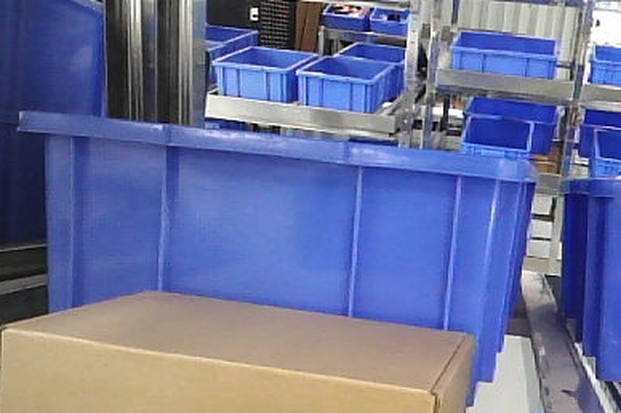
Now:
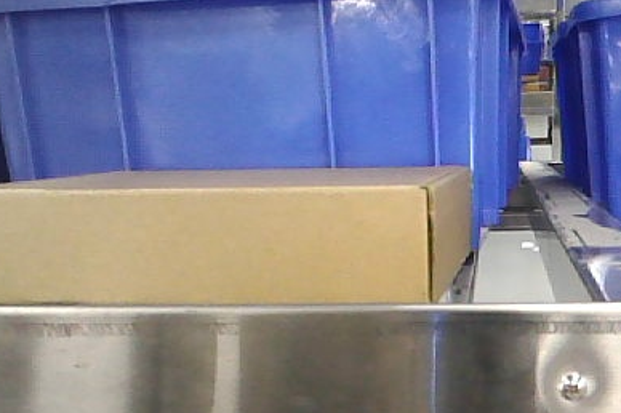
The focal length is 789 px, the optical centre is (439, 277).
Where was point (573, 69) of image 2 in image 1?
[580, 222]
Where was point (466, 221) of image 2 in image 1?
[465, 388]
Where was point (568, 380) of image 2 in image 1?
out of view
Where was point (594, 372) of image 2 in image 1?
out of view
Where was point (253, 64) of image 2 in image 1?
[290, 211]
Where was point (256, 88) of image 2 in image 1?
[290, 232]
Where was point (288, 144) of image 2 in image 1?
[311, 285]
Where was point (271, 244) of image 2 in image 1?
out of view
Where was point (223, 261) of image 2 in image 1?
out of view
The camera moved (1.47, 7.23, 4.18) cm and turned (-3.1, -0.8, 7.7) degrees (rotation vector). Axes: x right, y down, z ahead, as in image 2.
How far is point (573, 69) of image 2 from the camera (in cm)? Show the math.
Same point in image 1: (580, 222)
Lens distortion: small
Corrected for the turn = (580, 222) rotated by (3.1, 0.8, -7.7) degrees = (581, 159)
Shift in y = 159 - 69 = 90 px
Pixels from centre = 159 - 277 = -118 px
Depth = (focal length * move down - pixels from centre * move ahead) / shift = (789 * 7.23 - (-118) * 4.18) / 90 = (5704.47 - (-493.24)) / 90 = 6197.71 / 90 = 68.9 cm
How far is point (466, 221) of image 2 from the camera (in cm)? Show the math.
Same point in image 1: (465, 388)
Lens distortion: small
Corrected for the turn = (465, 388) rotated by (3.1, 0.8, -7.7) degrees = (488, 340)
Shift in y = 340 - 221 = 119 px
Pixels from centre = 340 - 277 = 63 px
Depth = (focal length * move down - pixels from centre * move ahead) / shift = (789 * 7.23 - 63 * 4.18) / 119 = (5704.47 - 263.34) / 119 = 5441.13 / 119 = 45.7 cm
